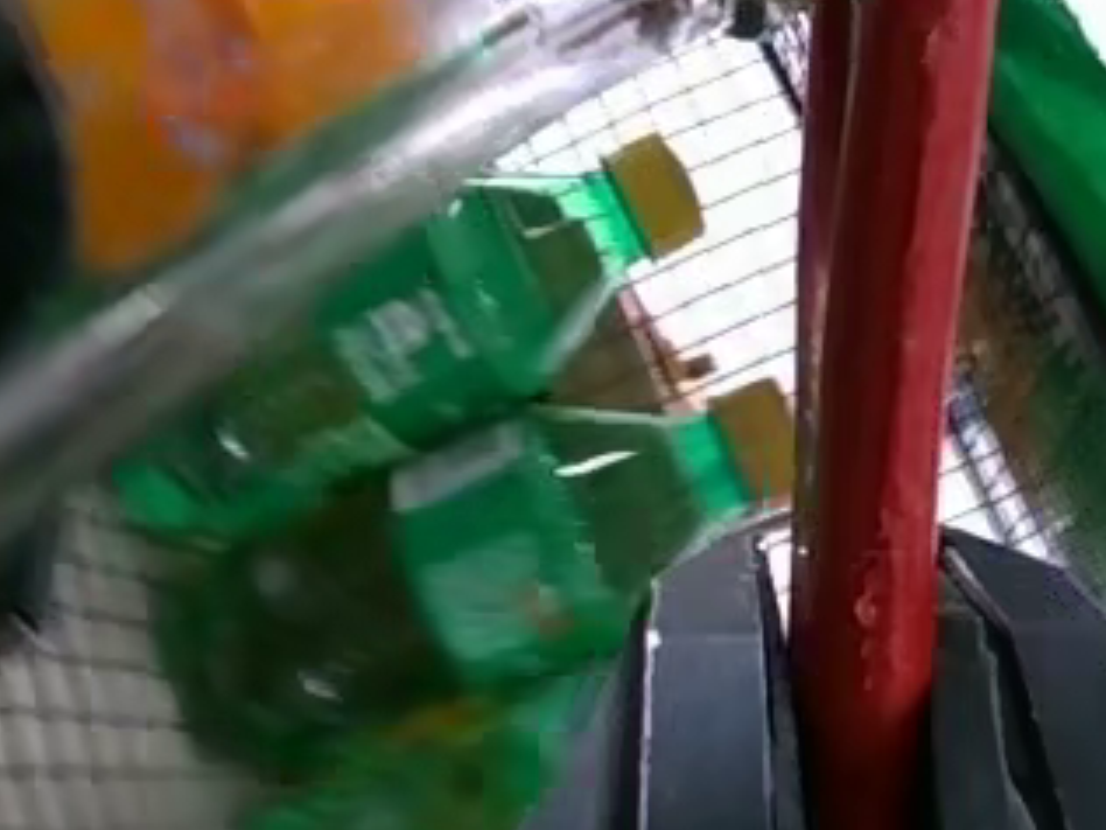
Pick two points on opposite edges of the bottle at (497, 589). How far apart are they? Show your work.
Physical size ≈ 6.3 cm
Edges: (445, 450), (530, 677)
Size in pixels = √((530 - 445)² + (677 - 450)²) = 242 px
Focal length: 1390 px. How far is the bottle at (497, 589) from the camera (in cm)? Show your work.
Distance = focal length × physical size / size in pixels = 1390 × 6.3 / 242 = 36.2 cm
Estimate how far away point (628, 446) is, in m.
0.362
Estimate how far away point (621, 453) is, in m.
0.360
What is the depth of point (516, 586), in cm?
35.1
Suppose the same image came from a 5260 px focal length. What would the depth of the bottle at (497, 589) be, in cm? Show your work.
Distance = focal length × physical size / size in pixels = 5260 × 6.3 / 242 = 136.9 cm
